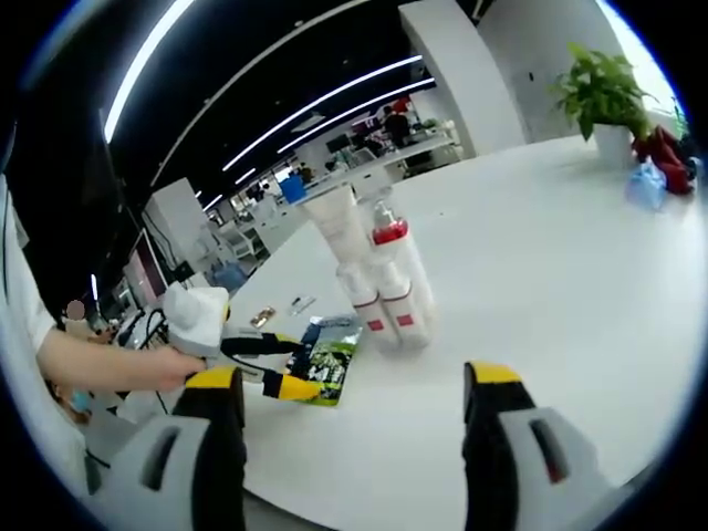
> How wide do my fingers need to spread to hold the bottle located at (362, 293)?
That'd be about 3cm.
